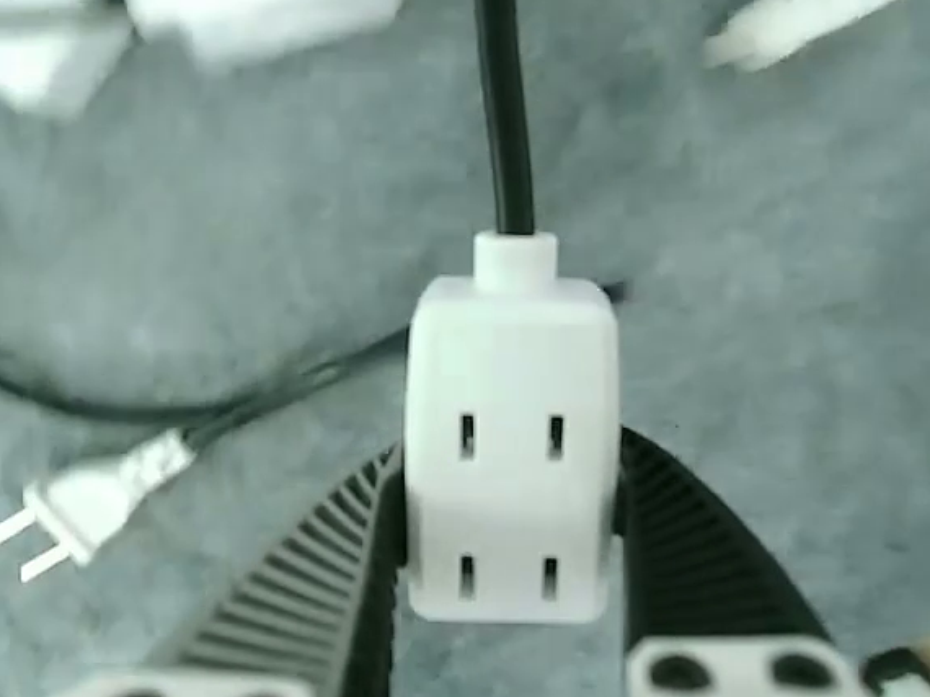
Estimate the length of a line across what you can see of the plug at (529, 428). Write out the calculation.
True span ≈ 3.0 cm
Endpoints: (405, 428), (619, 428)
Apparent span = 619 − 405 = 214 px
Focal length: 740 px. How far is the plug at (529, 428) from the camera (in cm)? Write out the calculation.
Depth = focal length × true span ÷ apparent span = 740 × 3.0 ÷ 214 = 10.4 cm
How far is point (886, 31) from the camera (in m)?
0.150
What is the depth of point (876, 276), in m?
0.171
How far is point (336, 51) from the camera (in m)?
0.153
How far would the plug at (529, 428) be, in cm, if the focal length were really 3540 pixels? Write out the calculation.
Depth = focal length × true span ÷ apparent span = 3540 × 3.0 ÷ 214 = 49.6 cm
